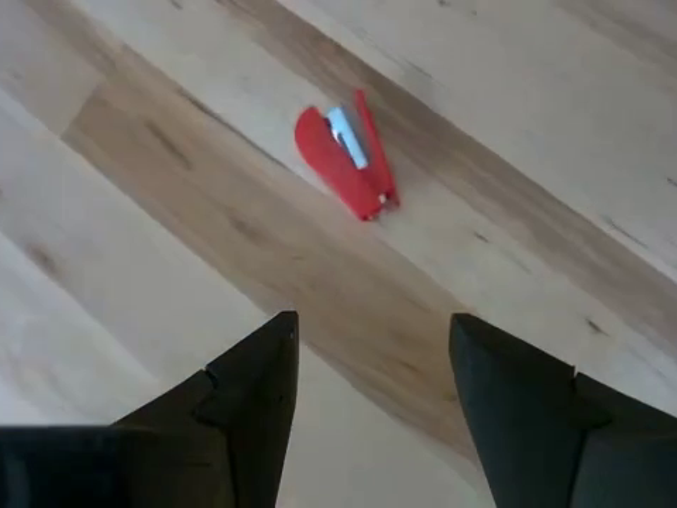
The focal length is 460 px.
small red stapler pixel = (346, 154)
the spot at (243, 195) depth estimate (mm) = 160
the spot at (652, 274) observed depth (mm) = 135
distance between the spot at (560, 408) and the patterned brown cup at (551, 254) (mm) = Not visible.
